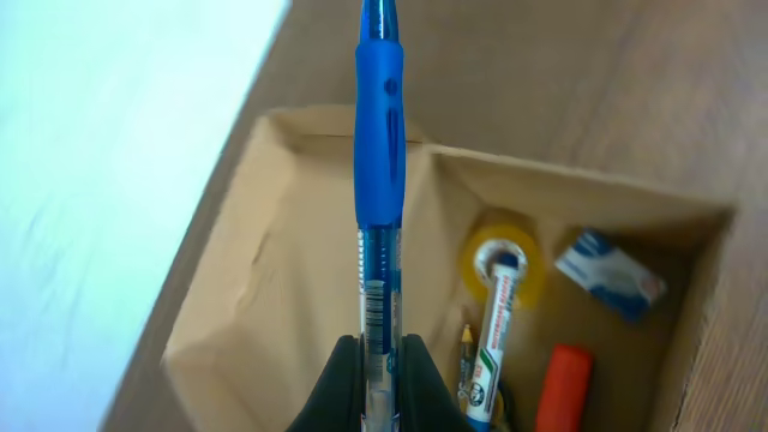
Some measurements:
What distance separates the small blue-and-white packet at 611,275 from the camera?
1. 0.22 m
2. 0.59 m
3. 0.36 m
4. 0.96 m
1
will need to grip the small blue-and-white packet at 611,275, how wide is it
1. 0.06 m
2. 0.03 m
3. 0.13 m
2
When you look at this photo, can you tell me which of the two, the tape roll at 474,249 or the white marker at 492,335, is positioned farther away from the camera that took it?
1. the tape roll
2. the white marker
1
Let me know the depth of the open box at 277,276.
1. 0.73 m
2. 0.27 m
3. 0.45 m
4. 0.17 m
2
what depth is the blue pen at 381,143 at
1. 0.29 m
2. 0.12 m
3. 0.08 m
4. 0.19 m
3
